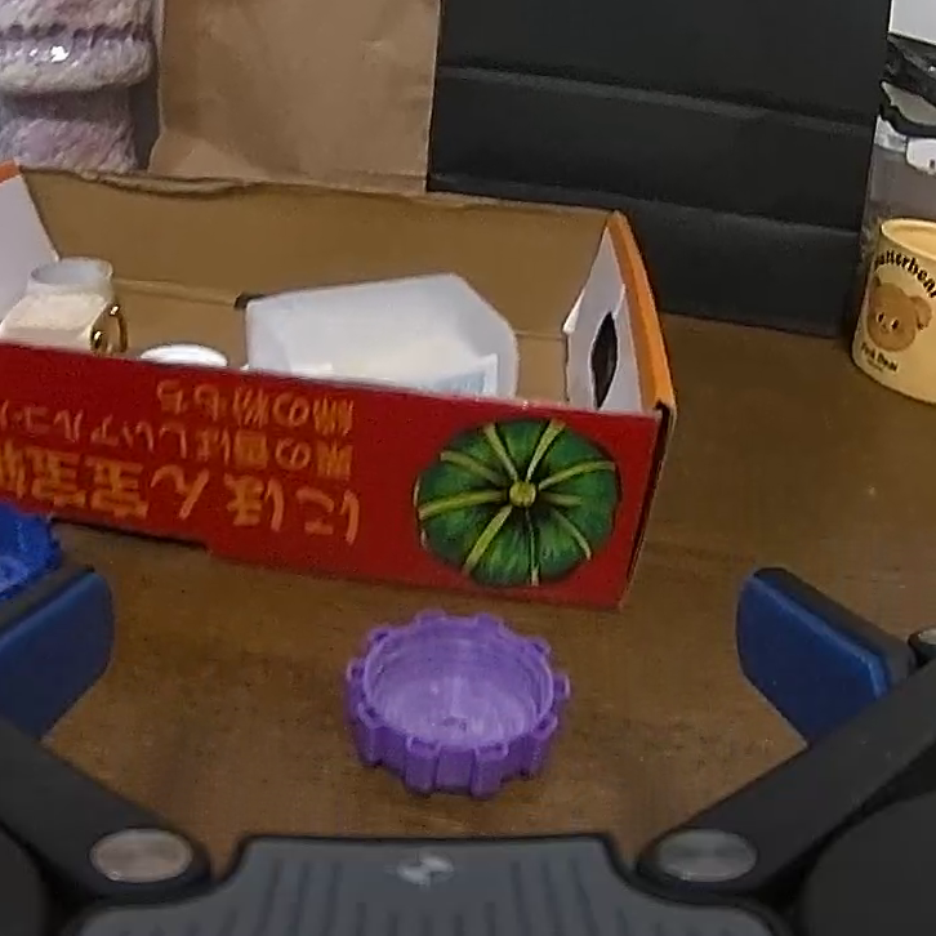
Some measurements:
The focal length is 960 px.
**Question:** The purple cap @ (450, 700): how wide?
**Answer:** 2.0 in

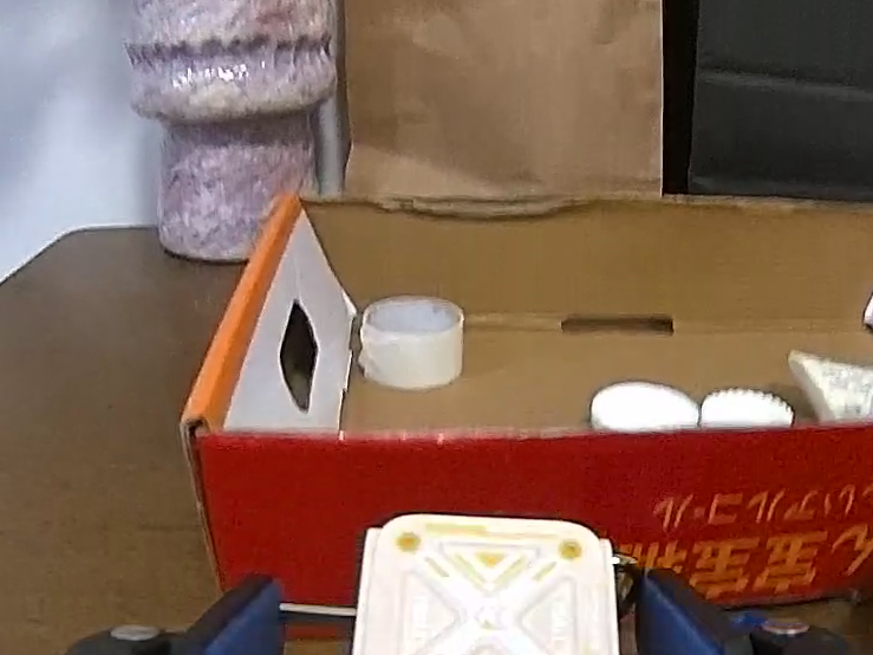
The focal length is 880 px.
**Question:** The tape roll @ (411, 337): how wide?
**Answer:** 1.7 in

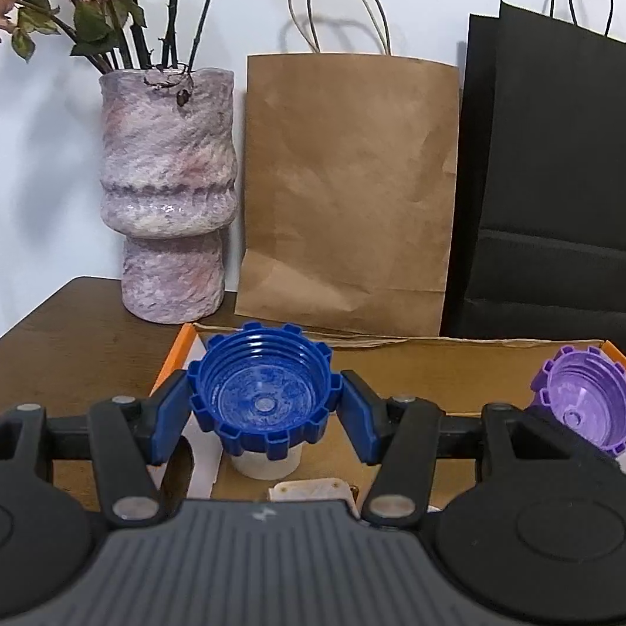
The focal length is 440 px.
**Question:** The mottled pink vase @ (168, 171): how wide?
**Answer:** 4.9 in

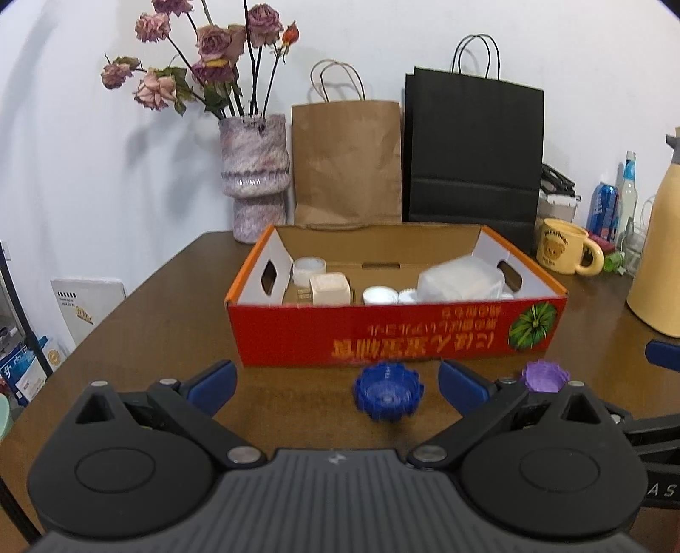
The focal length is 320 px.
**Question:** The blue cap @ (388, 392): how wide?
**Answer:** 2.2 in

